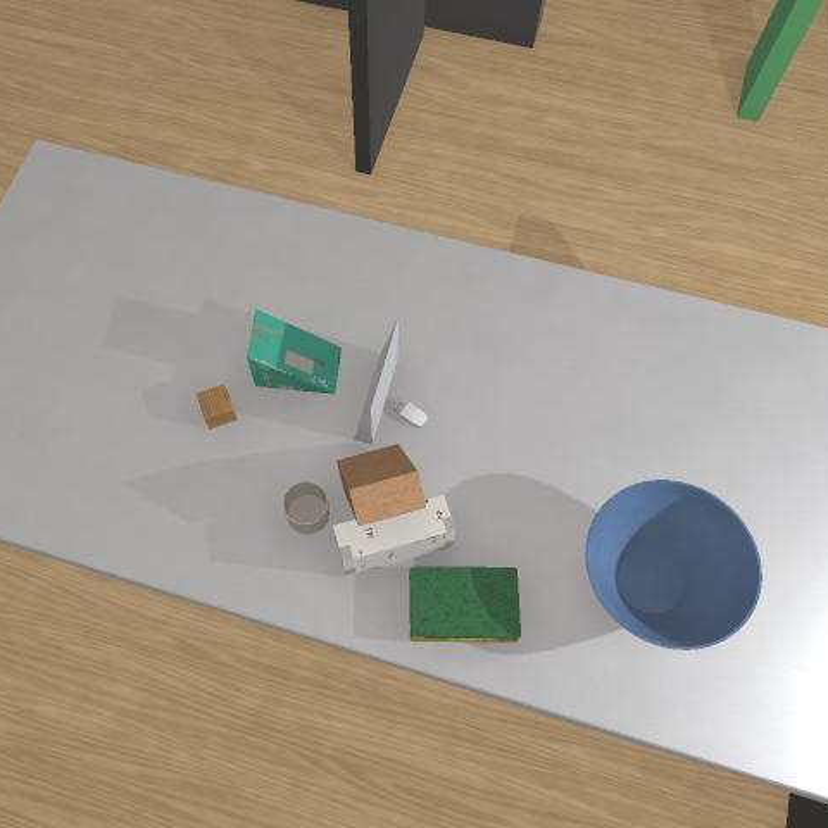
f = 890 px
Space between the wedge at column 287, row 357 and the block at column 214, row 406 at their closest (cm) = 3 centimeters
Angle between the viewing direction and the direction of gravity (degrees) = 24°
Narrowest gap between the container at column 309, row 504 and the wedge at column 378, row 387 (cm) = 8 centimeters
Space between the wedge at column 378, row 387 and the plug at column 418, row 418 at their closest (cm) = 1 centimeter
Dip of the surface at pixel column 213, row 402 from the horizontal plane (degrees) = 0°
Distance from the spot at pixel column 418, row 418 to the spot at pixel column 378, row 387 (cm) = 9 centimeters
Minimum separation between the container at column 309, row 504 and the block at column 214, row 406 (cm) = 12 centimeters
